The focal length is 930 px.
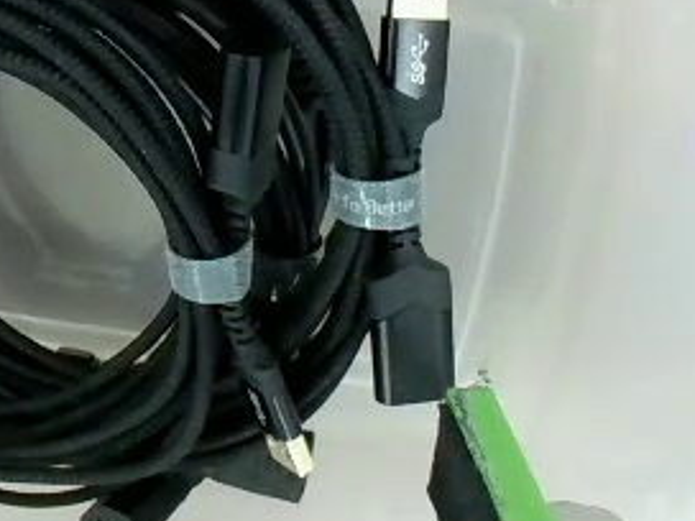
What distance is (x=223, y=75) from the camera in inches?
7.48

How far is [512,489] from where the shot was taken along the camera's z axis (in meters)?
0.120

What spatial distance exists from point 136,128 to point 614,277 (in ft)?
0.574

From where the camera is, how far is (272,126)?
0.630 ft

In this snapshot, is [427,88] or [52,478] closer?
[427,88]

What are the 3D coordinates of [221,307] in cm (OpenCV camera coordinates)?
(-2.7, 1.0, 20.1)

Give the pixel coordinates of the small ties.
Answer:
(213, 271)

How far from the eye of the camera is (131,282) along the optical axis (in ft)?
0.905

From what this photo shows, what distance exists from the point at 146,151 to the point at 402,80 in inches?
2.23

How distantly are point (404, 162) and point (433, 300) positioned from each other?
3.1cm

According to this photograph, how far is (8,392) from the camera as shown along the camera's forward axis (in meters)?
0.236

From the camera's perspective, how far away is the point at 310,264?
8.52 inches

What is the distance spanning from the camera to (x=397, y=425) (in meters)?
0.303

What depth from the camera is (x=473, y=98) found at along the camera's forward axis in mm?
263

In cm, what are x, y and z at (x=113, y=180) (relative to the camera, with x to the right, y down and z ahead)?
(-6.8, -2.3, 26.4)

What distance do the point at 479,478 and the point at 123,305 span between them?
0.176m

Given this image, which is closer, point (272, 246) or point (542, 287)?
point (272, 246)

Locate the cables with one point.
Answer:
(108, 200)
